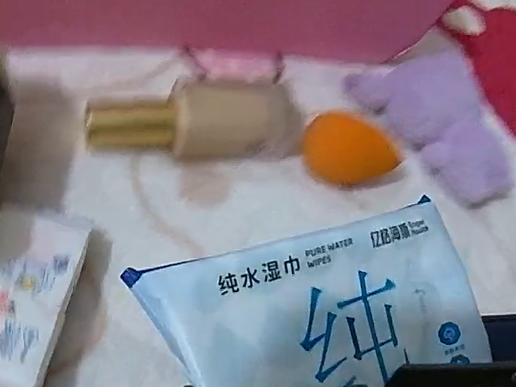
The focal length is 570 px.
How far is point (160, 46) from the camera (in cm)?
30.5
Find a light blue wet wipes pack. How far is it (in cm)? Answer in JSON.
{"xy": [304, 316], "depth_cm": 16.0}
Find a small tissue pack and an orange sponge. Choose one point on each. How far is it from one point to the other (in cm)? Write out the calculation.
Small tissue pack: at (10, 316), depth: about 20.3 cm
Orange sponge: at (349, 150), depth: about 28.9 cm
Difference across the image: about 16.3 cm
Depth difference = 28.9 - 20.3 = 8.6 cm
Straight-line distance = sqrt(difference across the image^2 + depth difference^2) = sqrt(16.3^2 + 8.6^2) = 18.4 cm
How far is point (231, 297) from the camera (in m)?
0.153
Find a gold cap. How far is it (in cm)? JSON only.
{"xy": [129, 126], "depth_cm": 26.6}
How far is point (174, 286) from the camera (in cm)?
14.8
